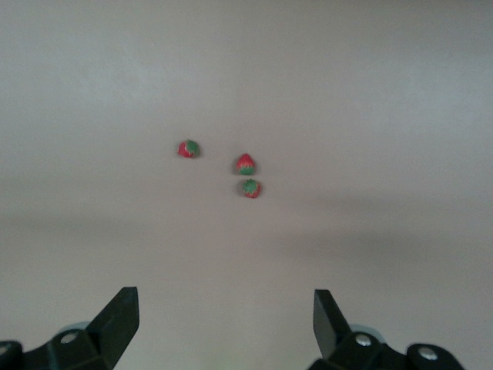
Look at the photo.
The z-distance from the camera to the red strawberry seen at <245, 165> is 52.0 centimetres.
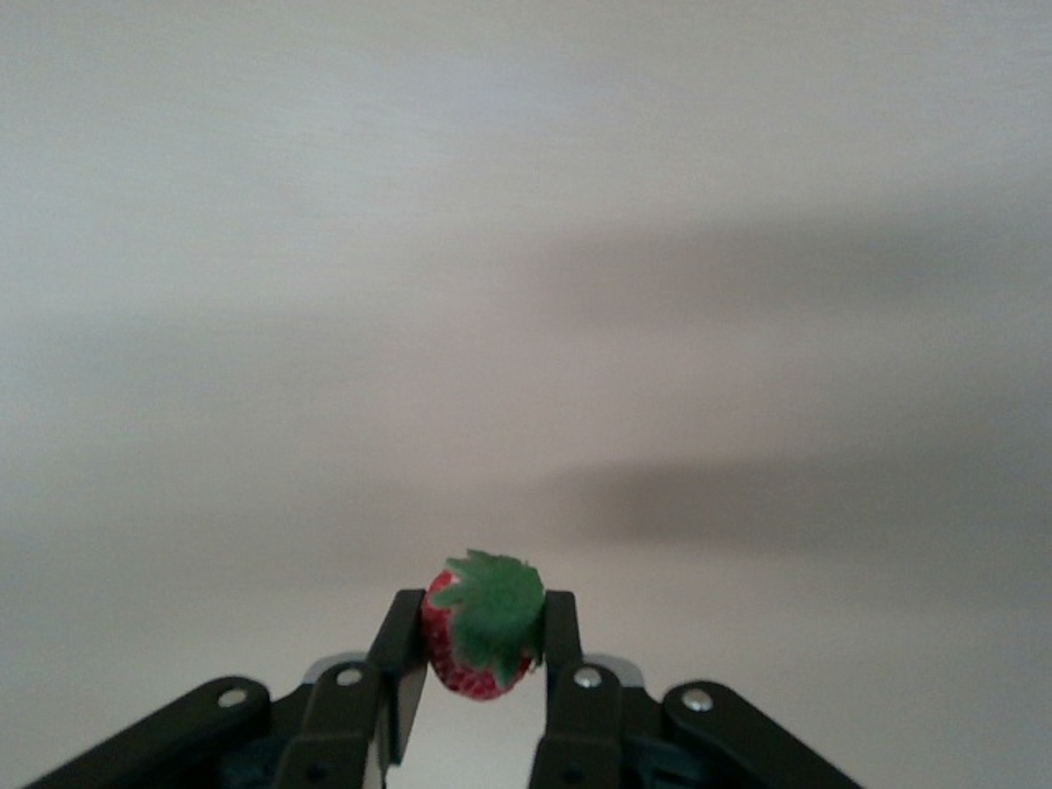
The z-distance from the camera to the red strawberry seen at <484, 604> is 13.7 centimetres.
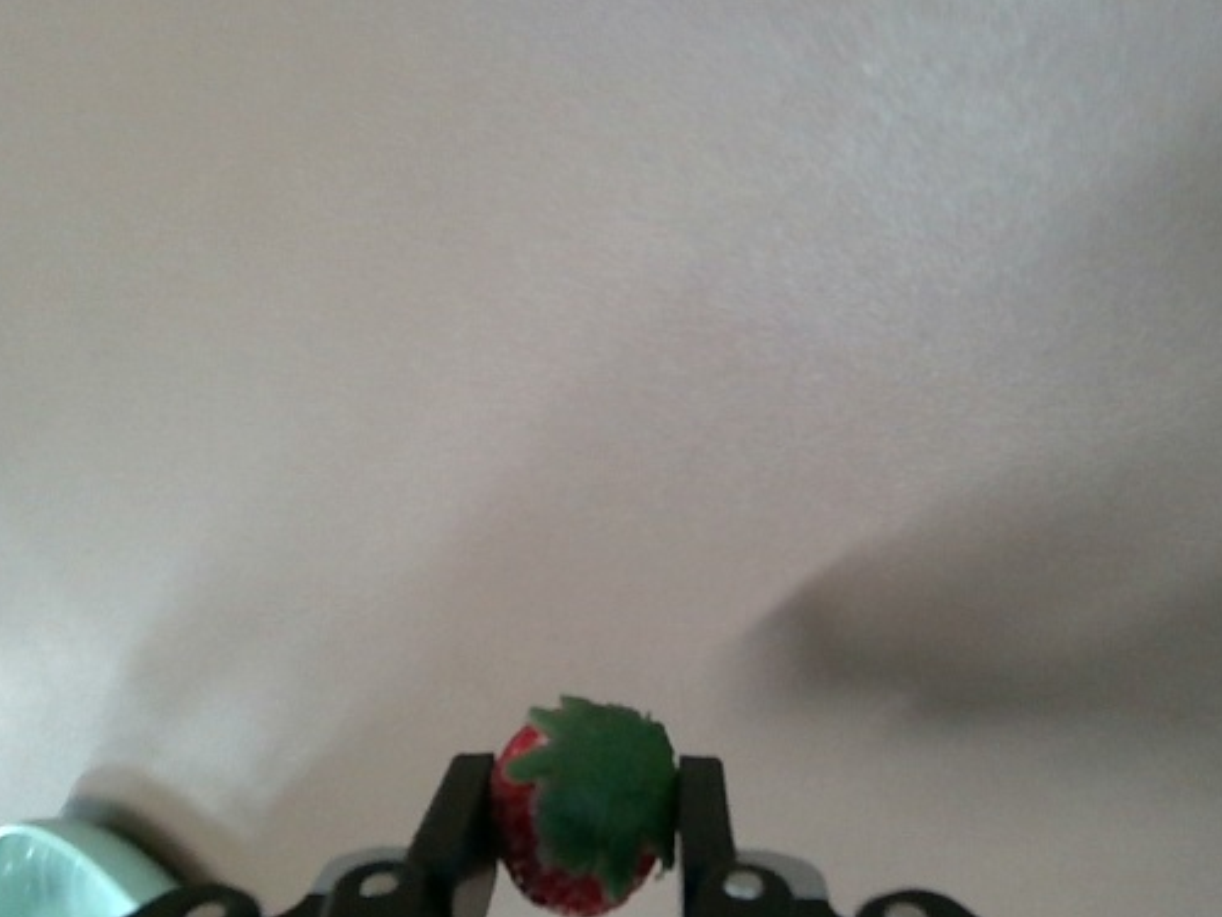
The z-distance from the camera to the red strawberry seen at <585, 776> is 13.8 centimetres.
